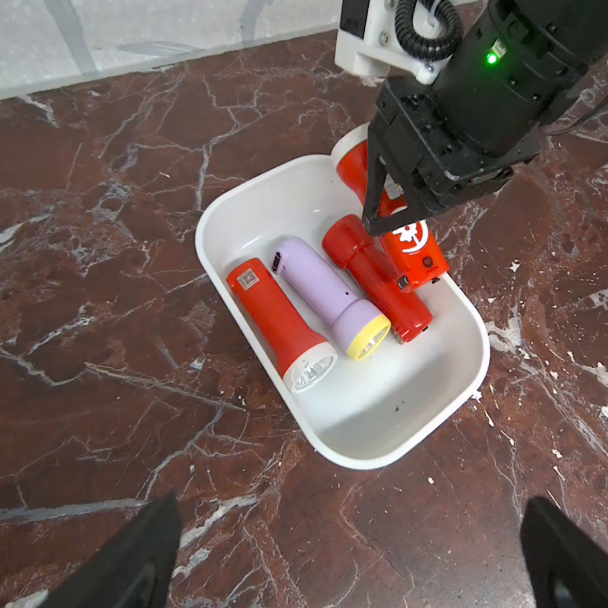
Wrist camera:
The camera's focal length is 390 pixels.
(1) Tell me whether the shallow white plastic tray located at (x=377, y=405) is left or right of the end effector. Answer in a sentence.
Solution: With respect to the fingers, the shallow white plastic tray located at (x=377, y=405) is located on the right.
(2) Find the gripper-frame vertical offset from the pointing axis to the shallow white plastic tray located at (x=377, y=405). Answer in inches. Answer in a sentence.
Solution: The gripper's vertical error to the shallow white plastic tray located at (x=377, y=405), expressed in its own frame, is 5.8 in down.
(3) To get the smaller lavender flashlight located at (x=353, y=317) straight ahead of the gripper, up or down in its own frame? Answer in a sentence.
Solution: To aim directly at the smaller lavender flashlight located at (x=353, y=317), the end effector must shift, in its own frame, down.
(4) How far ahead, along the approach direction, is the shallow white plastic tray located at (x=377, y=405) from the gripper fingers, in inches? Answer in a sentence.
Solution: Along the tool axis, the shallow white plastic tray located at (x=377, y=405) sits beyond the tool tip by 8.0 in.
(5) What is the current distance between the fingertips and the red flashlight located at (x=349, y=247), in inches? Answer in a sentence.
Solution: The red flashlight located at (x=349, y=247) sits 11.1 in from the gripper's fingertips.
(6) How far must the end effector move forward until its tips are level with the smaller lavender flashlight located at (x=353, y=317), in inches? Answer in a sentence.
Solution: The approach depth from the fingertips to the smaller lavender flashlight located at (x=353, y=317) is about 8.8 in.
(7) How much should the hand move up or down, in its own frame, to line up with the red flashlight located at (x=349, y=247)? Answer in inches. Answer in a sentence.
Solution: In the gripper frame, the vertical correction needed to align with the red flashlight located at (x=349, y=247) is 1.6 in down.
